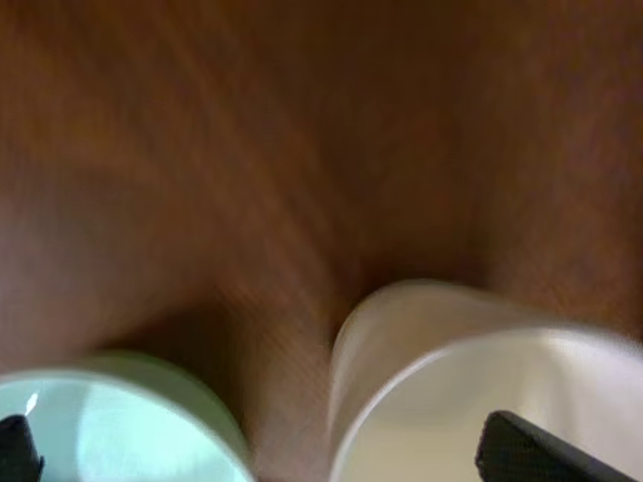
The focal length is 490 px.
Input: In normalised coordinates running from -1 at the left edge to +1 at the right edge, is the white cup near <459, 366>'s horizontal coordinate negative or positive?
Output: positive
Input: Should someone who says the white cup near <459, 366> appears left of the gripper in the wrist camera view be corrected?
Output: yes
